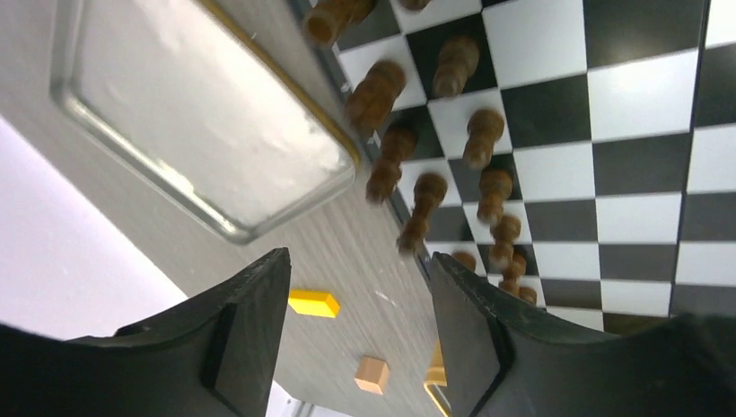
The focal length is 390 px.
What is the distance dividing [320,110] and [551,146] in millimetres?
122

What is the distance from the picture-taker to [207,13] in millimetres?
198

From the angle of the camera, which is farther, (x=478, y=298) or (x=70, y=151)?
(x=70, y=151)

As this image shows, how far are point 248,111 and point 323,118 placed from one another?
0.174 ft

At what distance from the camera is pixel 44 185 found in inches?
16.03

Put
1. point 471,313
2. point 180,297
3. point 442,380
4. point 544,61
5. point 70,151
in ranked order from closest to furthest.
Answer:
1. point 471,313
2. point 544,61
3. point 442,380
4. point 70,151
5. point 180,297

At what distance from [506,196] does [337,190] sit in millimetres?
110

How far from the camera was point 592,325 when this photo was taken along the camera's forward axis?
0.247 m

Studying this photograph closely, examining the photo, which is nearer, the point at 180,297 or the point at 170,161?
the point at 170,161

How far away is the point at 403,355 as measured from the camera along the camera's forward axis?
421mm

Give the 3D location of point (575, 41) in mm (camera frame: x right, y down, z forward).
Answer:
(74, -59, 137)

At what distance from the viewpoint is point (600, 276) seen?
0.214m

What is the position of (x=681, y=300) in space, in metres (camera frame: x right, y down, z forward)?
(0.168, 0.049, 0.205)

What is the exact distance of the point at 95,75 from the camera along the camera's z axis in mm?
265

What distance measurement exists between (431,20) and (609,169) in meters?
0.099

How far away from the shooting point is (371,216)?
27.2cm

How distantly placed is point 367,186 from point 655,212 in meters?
0.130

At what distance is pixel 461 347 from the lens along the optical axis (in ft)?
0.351

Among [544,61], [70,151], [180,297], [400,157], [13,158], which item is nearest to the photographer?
[544,61]

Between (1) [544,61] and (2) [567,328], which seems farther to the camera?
(1) [544,61]

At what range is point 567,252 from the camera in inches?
8.24

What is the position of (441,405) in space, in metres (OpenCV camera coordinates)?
(0.063, 0.168, 0.328)

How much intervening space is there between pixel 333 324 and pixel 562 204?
305 millimetres
